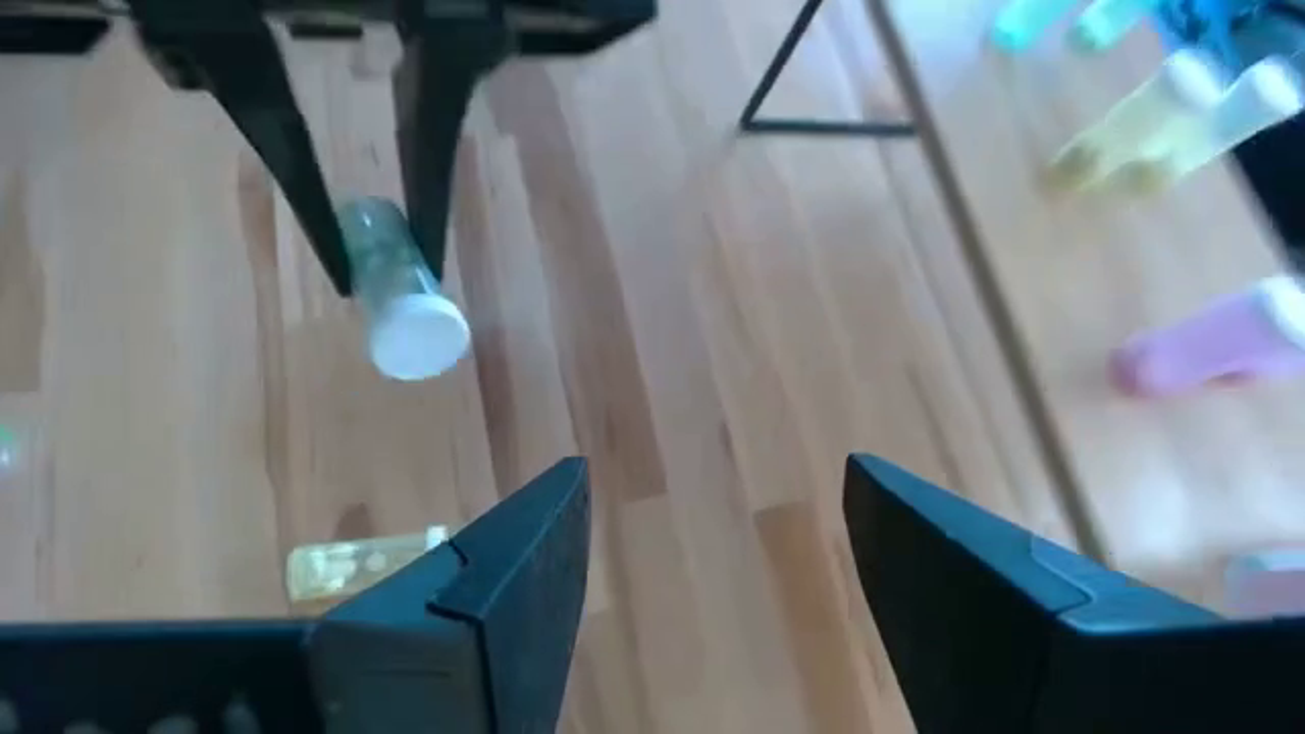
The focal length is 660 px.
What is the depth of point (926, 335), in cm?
44.7
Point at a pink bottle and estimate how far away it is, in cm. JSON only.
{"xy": [1238, 343], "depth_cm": 23.3}
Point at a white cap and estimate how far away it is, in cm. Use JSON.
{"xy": [419, 327], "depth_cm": 18.9}
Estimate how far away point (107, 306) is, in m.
0.30
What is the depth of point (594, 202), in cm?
40.4
